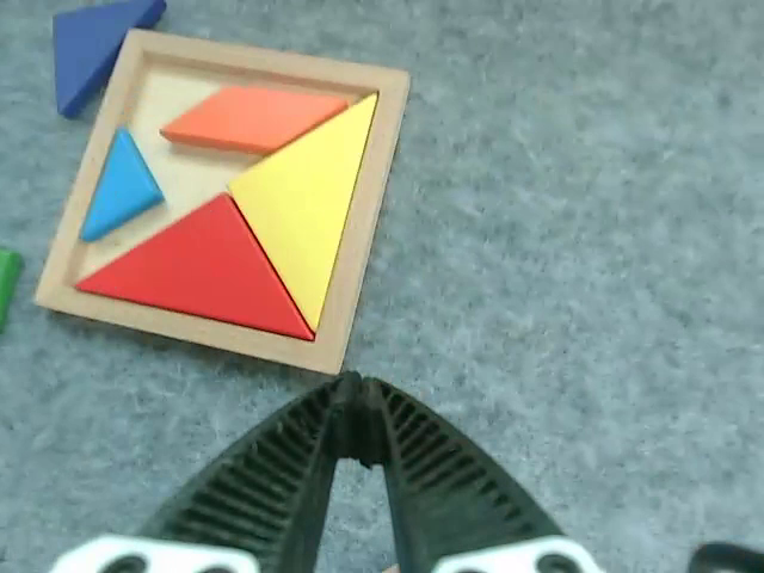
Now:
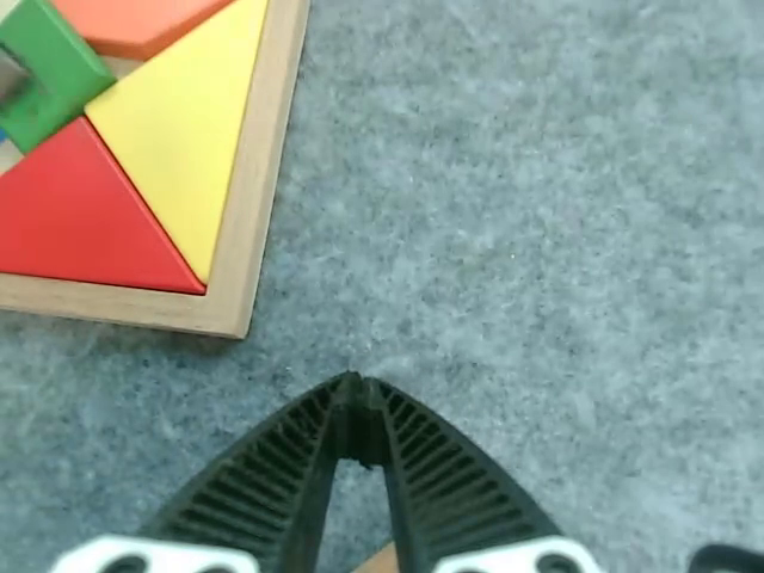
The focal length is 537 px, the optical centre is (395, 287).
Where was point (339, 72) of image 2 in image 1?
[423, 172]
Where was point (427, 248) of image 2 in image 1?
[482, 321]
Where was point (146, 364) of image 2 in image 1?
[261, 387]
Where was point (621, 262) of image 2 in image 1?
[627, 347]
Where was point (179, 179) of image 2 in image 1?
[299, 249]
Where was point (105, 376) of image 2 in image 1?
[229, 392]
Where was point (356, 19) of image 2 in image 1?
[439, 130]
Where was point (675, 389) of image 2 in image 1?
[657, 447]
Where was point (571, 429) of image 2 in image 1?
[577, 468]
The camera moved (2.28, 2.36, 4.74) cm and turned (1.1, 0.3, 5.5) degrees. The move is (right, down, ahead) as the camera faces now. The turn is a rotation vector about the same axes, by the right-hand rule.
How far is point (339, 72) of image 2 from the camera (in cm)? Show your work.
In image 1: (423, 172)
Lens distortion: small
Without the rotation = (423, 172) rotated by (-1.1, -0.3, -5.5) degrees = (409, 181)
Parallax in y = 181 − 72 = 109 px
Pixels from centre = 181 − 287 = -106 px
Depth = (focal length × move down − pixels from centre × move ahead) / parallax = (537 × 2.36 − (-106) × 4.74) / 109 = (1267.32 − (-502.44)) / 109 = 1769.76 / 109 = 16.2 cm
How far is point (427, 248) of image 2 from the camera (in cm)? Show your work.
In image 1: (482, 321)
Lens distortion: small
Without the rotation = (482, 321) rotated by (-1.1, -0.3, -5.5) degrees = (483, 323)
Parallax in y = 323 − 248 = 75 px
Pixels from centre = 323 − 287 = 36 px
Depth = (focal length × move down − pixels from centre × move ahead) / parallax = (537 × 2.36 − 36 × 4.74) / 75 = (1267.32 − 170.64) / 75 = 1096.68 / 75 = 14.6 cm
